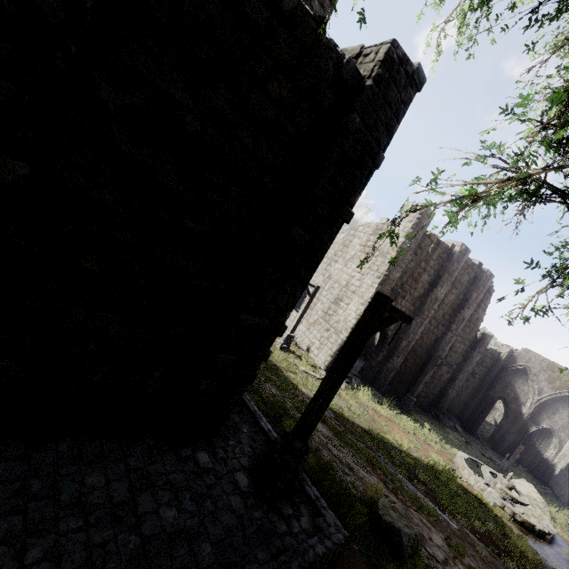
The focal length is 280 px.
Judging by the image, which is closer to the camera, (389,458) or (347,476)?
(347,476)

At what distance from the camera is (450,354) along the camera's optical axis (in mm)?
24422

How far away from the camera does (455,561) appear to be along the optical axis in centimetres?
800

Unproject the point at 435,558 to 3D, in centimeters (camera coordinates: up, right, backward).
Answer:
(-738, 406, -766)

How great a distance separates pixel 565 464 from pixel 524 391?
19.9 ft

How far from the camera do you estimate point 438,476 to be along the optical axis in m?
12.5

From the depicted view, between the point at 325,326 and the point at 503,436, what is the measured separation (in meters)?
22.3

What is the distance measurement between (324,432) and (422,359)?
50.2 feet

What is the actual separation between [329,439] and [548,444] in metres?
28.8

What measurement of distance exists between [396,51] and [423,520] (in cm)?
1262

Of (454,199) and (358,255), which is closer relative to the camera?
(454,199)

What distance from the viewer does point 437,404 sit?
25.7 meters

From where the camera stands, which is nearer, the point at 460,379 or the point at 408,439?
the point at 408,439

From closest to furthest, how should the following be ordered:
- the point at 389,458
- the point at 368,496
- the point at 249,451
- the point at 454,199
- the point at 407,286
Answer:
the point at 454,199 → the point at 249,451 → the point at 368,496 → the point at 389,458 → the point at 407,286

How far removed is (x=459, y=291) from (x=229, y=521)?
2269cm

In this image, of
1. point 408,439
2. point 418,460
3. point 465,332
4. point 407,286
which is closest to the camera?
point 418,460

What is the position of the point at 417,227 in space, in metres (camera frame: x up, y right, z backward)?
(3.59, 8.33, -17.83)

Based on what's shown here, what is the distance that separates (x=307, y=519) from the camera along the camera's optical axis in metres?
5.91

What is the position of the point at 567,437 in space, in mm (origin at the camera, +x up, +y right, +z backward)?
(-13763, 25412, -25531)

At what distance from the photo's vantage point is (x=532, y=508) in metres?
14.0

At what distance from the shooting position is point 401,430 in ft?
51.0

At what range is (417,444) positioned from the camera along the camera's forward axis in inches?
564

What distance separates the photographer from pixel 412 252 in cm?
1831
